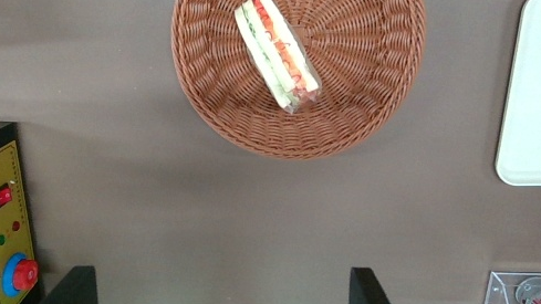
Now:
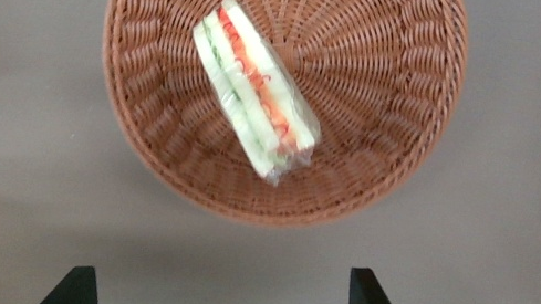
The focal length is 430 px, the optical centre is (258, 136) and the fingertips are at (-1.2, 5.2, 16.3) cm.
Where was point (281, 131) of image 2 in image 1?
[296, 78]
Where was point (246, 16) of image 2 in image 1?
[273, 3]
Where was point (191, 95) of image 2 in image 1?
[228, 60]
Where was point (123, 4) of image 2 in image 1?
out of view
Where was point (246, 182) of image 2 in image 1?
[264, 128]
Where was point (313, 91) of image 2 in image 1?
[317, 61]
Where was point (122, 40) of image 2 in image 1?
[185, 15]
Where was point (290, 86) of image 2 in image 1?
[303, 52]
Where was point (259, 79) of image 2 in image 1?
[282, 45]
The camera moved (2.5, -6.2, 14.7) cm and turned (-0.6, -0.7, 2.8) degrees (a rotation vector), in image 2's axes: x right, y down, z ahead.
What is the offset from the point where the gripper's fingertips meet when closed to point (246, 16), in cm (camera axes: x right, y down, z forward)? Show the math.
Match in image 1: (273, 3)
Lens distortion: small
Corrected for the turn = (273, 3) rotated by (0.6, 0.7, -2.8) degrees = (272, -3)
Parallax in x = 272 − 246 = 26 px
Pixels from centre = 272 − 258 = 14 px
Depth = (focal length × move right − pixels from centre × move ahead) / parallax = (430 × 2.5 − 14 × 14.7) / 26 = (1075 − 205.8) / 26 = 869.2 / 26 = 33.4 cm
Right of the camera = (x − centre x) × depth / focal length = (246 − 258) × 33.4 / 430 = -0.9 cm
Down from the camera = (y − centre y) × depth / focal length = (16 − 136) × 33.4 / 430 = -9.3 cm
From the fingertips = (right, down, depth) − fingertips = (-0.9, -9.3, 33.4) − (-1.2, 5.2, 16.3) = (0.3, -14.5, 17.1) cm
Between the fingers? no
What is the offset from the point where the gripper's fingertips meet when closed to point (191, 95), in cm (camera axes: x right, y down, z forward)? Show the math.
Match in image 1: (228, 60)
Lens distortion: small
Corrected for the turn = (228, 60) rotated by (0.6, 0.7, -2.8) degrees = (229, 57)
Parallax in x = 229 − 191 = 38 px
Pixels from centre = 229 − 258 = -29 px
Depth = (focal length × move right − pixels from centre × move ahead) / parallax = (430 × 2.5 − (-29) × 14.7) / 38 = (1075 − (-426.3)) / 38 = 1501.3 / 38 = 39.5 cm
Right of the camera = (x − centre x) × depth / focal length = (191 − 258) × 39.5 / 430 = -6.2 cm
Down from the camera = (y − centre y) × depth / focal length = (95 − 136) × 39.5 / 430 = -3.8 cm
From the fingertips = (right, down, depth) − fingertips = (-6.2, -3.8, 39.5) − (-1.2, 5.2, 16.3) = (-5.0, -9.0, 23.2) cm
Between the fingers? no
